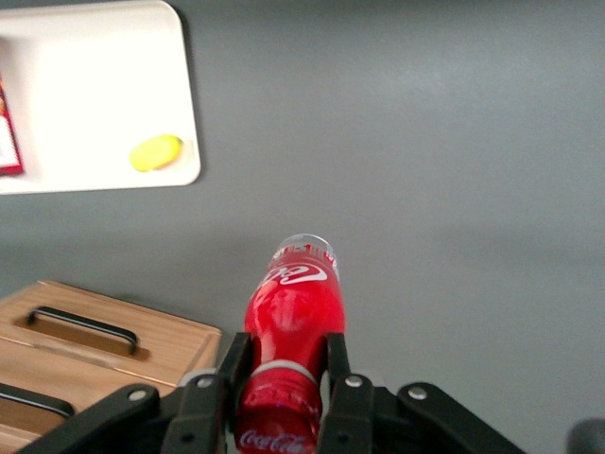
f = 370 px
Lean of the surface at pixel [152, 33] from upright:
90 degrees
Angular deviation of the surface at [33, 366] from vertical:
4 degrees
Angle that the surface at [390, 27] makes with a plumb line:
90 degrees
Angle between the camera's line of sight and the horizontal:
74 degrees
